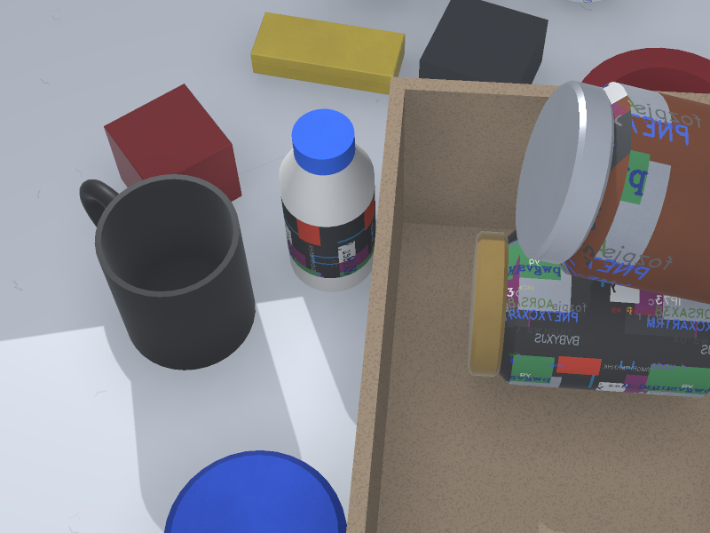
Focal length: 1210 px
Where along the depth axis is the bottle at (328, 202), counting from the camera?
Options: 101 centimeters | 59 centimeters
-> 59 centimeters
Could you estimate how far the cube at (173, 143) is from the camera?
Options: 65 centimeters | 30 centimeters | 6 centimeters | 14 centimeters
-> 65 centimeters
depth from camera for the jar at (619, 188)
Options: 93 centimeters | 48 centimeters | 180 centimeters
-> 48 centimeters
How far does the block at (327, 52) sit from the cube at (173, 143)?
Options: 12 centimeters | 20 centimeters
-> 12 centimeters
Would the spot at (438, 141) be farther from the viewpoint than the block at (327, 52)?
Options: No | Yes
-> No
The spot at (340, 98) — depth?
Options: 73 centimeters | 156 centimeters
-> 73 centimeters
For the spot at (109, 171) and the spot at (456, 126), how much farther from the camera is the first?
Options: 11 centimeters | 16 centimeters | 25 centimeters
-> 11 centimeters
